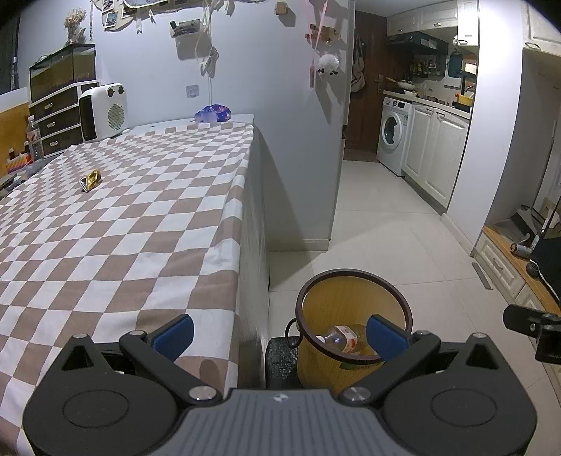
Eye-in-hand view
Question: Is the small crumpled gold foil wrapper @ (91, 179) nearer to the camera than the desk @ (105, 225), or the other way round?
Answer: The desk.

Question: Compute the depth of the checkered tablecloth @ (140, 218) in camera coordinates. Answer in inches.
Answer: 12.3 in.

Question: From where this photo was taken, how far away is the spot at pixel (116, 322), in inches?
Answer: 7.1 in.

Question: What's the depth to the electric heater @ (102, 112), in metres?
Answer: 0.716 m.

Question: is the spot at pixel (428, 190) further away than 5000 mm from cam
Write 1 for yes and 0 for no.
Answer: 0

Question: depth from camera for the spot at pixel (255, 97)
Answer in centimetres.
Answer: 100.4 cm.

